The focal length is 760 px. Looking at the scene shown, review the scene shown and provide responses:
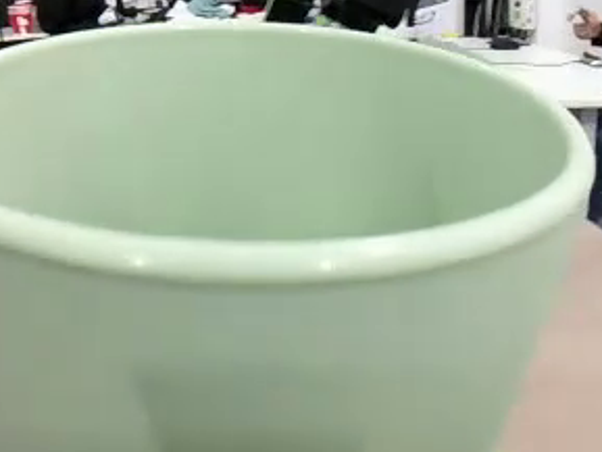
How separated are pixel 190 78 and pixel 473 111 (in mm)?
48

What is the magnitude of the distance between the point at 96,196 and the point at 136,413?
0.212ft

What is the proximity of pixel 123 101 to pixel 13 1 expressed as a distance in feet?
14.434

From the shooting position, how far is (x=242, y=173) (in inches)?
5.18

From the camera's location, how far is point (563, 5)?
4301 millimetres

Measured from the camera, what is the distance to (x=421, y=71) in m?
0.116

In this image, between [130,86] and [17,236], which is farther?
[130,86]

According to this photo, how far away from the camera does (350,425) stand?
6.7 centimetres

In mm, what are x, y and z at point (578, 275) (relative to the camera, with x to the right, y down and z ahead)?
(205, 37, 532)

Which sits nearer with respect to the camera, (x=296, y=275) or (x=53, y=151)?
(x=296, y=275)

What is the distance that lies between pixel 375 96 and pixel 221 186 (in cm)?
3.1

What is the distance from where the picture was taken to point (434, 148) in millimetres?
116

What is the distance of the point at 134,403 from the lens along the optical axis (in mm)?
63

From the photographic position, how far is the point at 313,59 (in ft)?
0.408

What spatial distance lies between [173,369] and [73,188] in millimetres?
66

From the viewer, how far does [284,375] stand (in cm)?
6.2

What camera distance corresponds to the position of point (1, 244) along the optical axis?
0.058 meters

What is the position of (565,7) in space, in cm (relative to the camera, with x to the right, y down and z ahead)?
(162.9, -131.0, 427.7)

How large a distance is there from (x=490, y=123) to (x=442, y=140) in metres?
0.010

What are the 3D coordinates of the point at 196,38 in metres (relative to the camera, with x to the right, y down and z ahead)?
(-0.017, -0.031, 0.123)
